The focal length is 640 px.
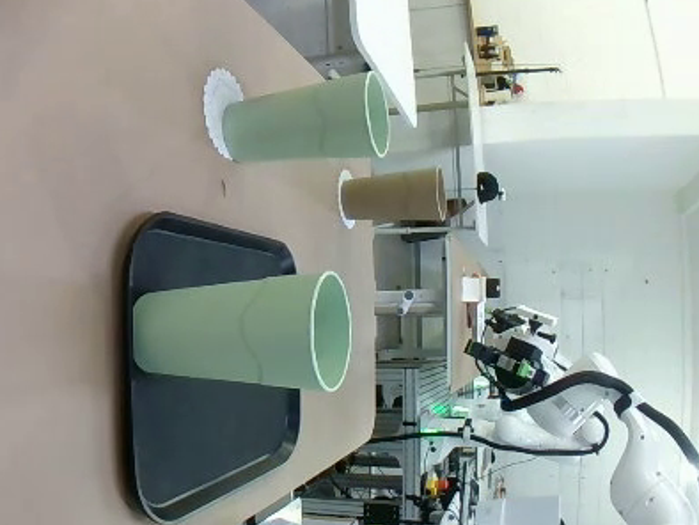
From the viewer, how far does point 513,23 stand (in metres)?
3.598

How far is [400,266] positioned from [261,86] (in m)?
2.662

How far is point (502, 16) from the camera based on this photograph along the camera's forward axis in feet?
11.881

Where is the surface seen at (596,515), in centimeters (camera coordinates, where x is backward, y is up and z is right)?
(-352.3, -148.9, 154.3)

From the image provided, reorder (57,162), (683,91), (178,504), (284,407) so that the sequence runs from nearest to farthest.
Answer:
(57,162), (178,504), (284,407), (683,91)

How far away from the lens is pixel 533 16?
11.721 ft

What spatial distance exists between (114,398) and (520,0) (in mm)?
3763

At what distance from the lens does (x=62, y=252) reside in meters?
0.411

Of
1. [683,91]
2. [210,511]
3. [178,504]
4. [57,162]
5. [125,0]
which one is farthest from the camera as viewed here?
[683,91]

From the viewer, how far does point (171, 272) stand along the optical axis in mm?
539

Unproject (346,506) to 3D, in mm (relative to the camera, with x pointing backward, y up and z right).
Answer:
(-2035, -808, 0)

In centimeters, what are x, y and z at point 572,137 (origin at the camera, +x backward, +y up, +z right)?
(-345.2, 72.1, 125.3)

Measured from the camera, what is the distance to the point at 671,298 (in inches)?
145.39

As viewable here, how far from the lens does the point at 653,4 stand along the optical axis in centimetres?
337.5

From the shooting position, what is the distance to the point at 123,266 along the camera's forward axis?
479 millimetres

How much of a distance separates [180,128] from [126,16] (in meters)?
0.120

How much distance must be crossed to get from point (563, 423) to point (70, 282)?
2.744ft

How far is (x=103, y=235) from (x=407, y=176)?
0.625 metres

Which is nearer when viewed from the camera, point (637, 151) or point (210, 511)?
point (210, 511)

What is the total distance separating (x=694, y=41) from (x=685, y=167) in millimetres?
766

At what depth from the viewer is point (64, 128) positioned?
0.412 meters

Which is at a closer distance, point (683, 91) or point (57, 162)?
point (57, 162)

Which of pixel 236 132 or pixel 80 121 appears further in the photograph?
pixel 236 132
